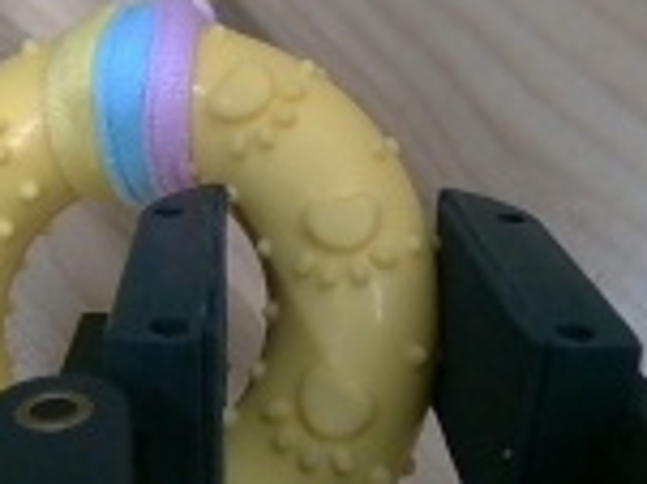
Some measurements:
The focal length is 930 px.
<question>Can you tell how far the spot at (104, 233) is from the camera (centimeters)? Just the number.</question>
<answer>14.9</answer>
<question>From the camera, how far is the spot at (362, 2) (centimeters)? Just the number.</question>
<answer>16.3</answer>
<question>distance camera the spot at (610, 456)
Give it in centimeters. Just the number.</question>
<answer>7.8</answer>
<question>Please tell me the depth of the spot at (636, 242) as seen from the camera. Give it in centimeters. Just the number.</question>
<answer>15.2</answer>
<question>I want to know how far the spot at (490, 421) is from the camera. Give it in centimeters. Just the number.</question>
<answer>8.4</answer>
